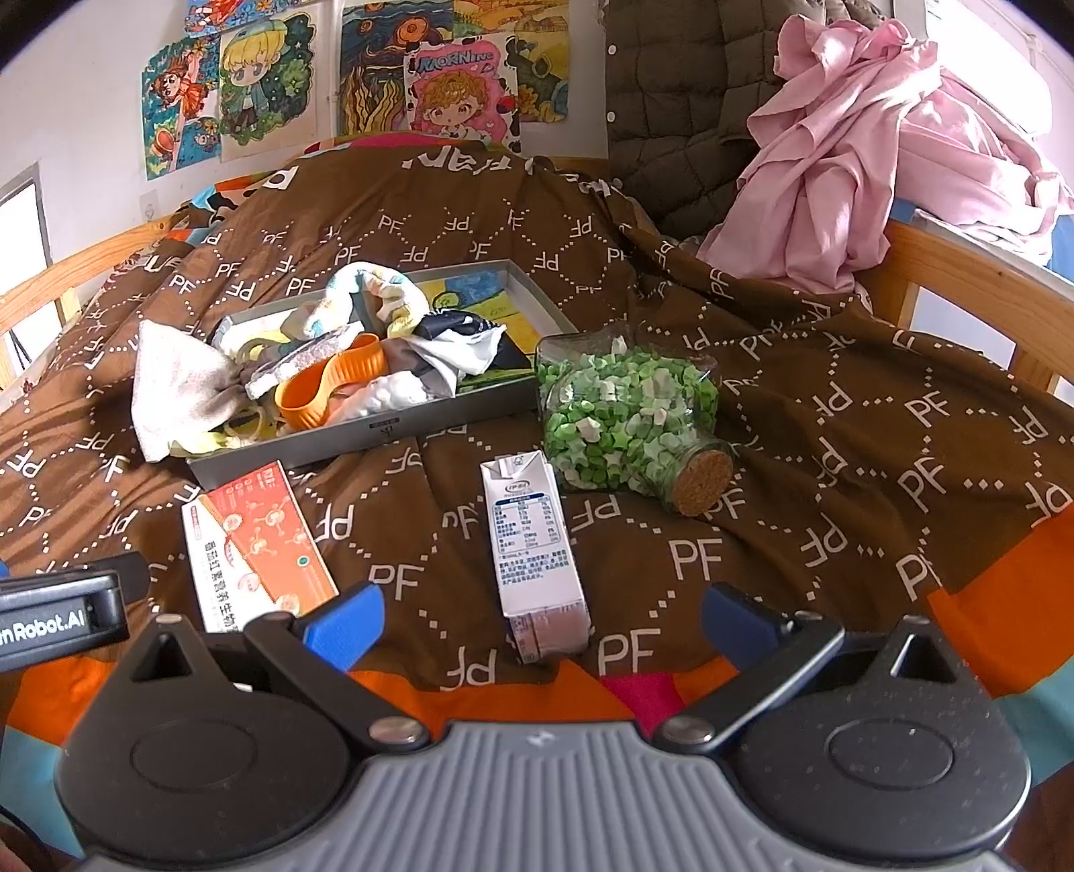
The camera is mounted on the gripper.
How far should the jaws open to grab the milk carton, in millimeters? Tell me briefly. Width-wise, the milk carton comes in at 39 mm.
Now determine: the brown quilt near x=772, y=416 or the milk carton, which is farther from the camera? Use a full sentence. Measured from the camera, the farther of the brown quilt and the milk carton is the brown quilt.
How much distance lies between the brown quilt and the grey tray near x=376, y=430, point to point, in millimeters? Use a full sentence. A string stretched from the brown quilt to the grey tray would measure 295 mm.
